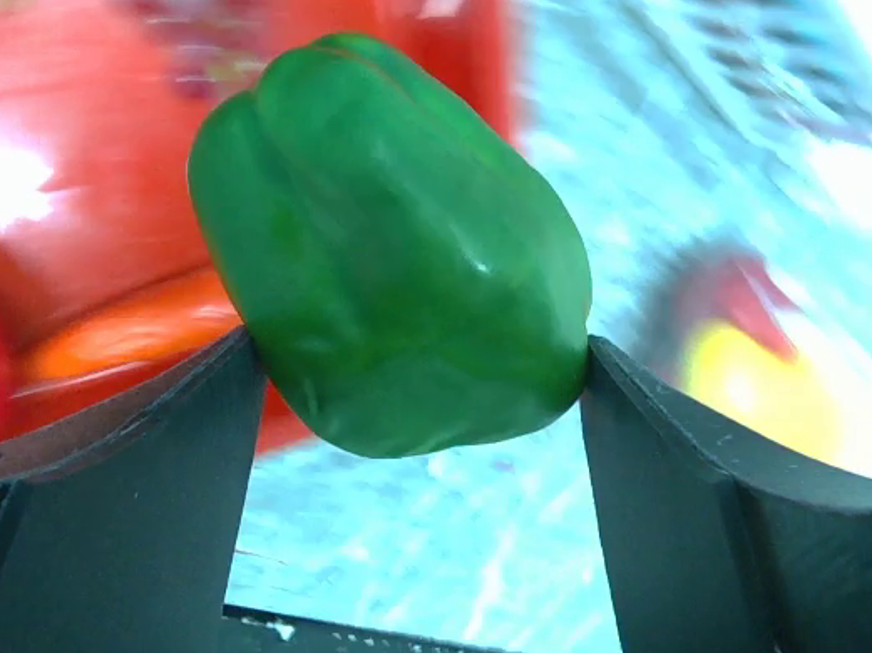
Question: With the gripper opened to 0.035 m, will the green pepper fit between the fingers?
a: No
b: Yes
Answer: a

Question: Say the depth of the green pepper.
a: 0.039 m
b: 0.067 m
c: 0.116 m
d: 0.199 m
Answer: c

